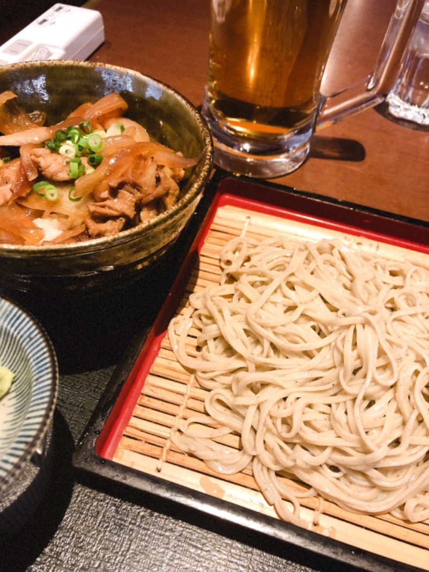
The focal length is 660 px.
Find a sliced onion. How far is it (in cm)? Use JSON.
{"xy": [106, 107], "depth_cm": 44.6}
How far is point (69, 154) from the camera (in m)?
0.418
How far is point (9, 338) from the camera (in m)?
0.345
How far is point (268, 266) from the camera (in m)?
0.478
